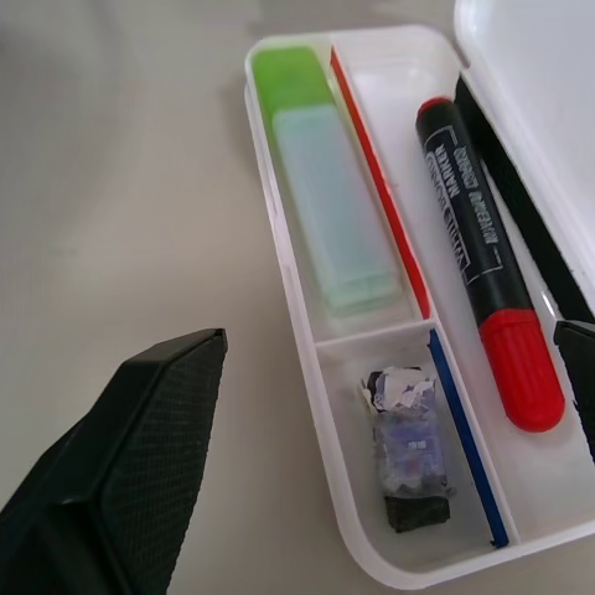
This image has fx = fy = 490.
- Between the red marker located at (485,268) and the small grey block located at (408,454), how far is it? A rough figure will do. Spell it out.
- six centimetres
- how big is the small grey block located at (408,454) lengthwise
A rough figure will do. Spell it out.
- four centimetres
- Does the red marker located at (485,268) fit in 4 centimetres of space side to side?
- yes
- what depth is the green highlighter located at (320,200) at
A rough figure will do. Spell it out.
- sixteen centimetres
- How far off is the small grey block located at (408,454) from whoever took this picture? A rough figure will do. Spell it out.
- twelve centimetres
